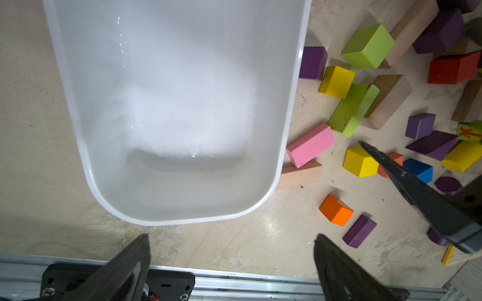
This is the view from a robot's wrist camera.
Estimate the left/right move needed to align the gripper with the pink block. Measure in centimetres. No need to be exact. Answer: 11 cm right
Estimate how far from the lens the pink block is. Measure in centimetres. No need to be exact. Answer: 22 cm
In this image, how far are the gripper's fingertips from the white plastic storage bin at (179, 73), in centimetres? No need to be exact. Answer: 15 cm
How far does the hand need to go straight ahead to be even with the green cube at (370, 44), in centimetres? No need to be exact. Answer: 14 cm
Does aligning the hand with the green cube at (370, 44) involve moving right? Answer: Yes
